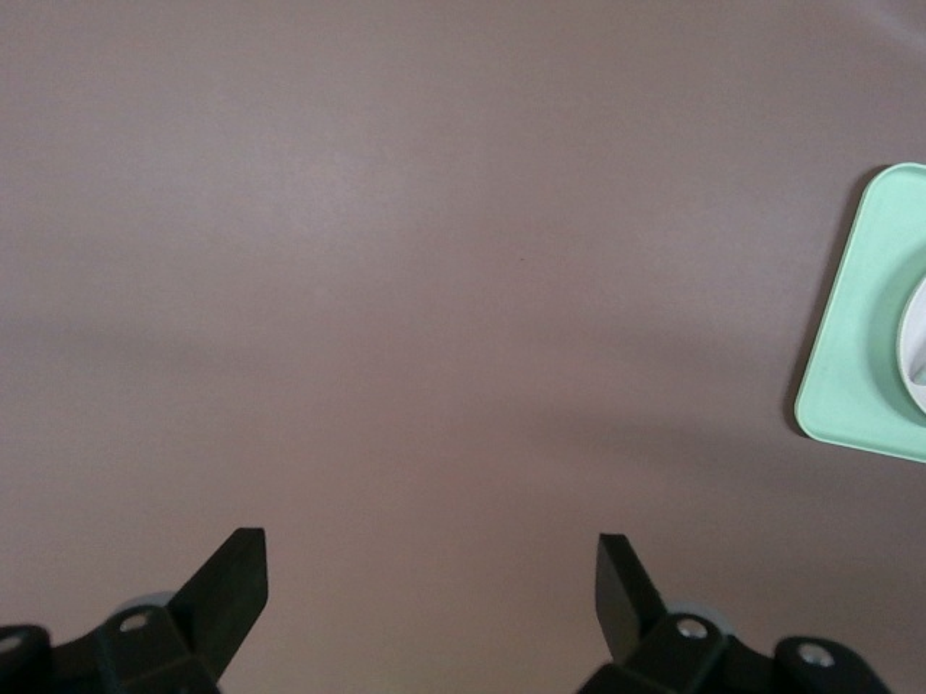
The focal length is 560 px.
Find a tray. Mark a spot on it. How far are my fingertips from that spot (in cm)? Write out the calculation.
Where the fingertips would meet: pixel (432, 565), depth ≈ 16.4 cm
Tray: pixel (854, 404), depth ≈ 54.0 cm
Ahead = object depth - fingertip depth = 54.0 - 16.4 = 37.6 cm
Right of the fingertips ≈ 38.6 cm
Down from the fingertips ≈ -1.3 cm
Straight-line distance = sqrt(ahead^2 + right^2 + down^2) = sqrt(37.6^2 + 38.6^2 + (-1.3)^2) = 53.9 cm
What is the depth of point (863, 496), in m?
0.558
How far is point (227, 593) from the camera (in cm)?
12.7
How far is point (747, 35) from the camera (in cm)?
49.3
